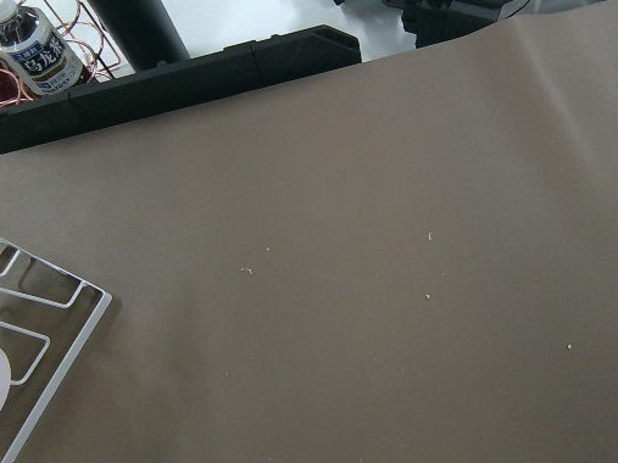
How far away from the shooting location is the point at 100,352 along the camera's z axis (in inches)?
19.94

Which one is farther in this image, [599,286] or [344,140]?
[344,140]

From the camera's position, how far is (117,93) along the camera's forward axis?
55.6cm

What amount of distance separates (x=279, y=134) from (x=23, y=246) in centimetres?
27.0

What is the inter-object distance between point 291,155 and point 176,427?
0.27 metres

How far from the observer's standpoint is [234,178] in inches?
21.75

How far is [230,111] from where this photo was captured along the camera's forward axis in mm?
581

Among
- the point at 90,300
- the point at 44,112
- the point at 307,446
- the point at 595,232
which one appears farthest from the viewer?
the point at 44,112

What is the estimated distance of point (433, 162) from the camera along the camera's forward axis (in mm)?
529

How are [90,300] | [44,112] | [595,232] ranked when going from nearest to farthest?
[595,232], [90,300], [44,112]

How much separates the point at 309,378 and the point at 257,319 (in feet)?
0.22

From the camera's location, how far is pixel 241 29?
2.424ft

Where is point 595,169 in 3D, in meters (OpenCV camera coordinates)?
(0.259, -0.056, 0.504)

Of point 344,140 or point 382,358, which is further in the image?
point 344,140

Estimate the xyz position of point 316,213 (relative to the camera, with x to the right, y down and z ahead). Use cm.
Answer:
(0.7, -1.6, 52.6)

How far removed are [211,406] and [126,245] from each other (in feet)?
0.57

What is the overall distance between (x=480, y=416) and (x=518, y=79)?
320 mm

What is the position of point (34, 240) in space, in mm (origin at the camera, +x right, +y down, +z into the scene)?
(-265, 9, 557)

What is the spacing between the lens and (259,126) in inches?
22.46

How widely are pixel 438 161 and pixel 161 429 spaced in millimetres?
338

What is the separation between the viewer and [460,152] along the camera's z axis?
0.53 meters

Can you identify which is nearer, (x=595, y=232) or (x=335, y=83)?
(x=595, y=232)

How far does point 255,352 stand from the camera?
0.49 meters
